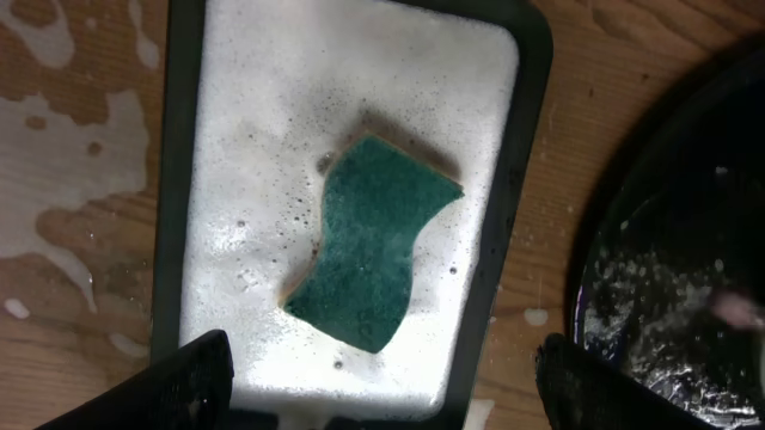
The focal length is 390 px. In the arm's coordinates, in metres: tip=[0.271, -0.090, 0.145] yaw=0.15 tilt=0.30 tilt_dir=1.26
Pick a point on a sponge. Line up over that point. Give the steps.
Sponge: pixel (373, 239)
Spot straight below the gripper: (352, 231)
Offset right in the image: about 0.012 m
Offset up in the image: about -0.005 m
Image right, in the arm's axes = (cos(yaw), sin(yaw)) = (cos(0.15), sin(0.15)) = (0.989, 0.149)
Image up, in the arm's axes = (-sin(yaw), cos(yaw)) = (-0.149, 0.989)
Move = offset right * image right + offset up * image up = 0.012 * (0.989, 0.149) + (-0.005) * (-0.149, 0.989) = (0.013, -0.003) m
New position = tip + move = (0.271, -0.090) + (0.013, -0.003) = (0.284, -0.093) m
Length of the move = sqrt(0.013^2 + (-0.003)^2) = 0.013 m
Already lined up (within 0.02 m)? 0.013 < 0.02, so yes
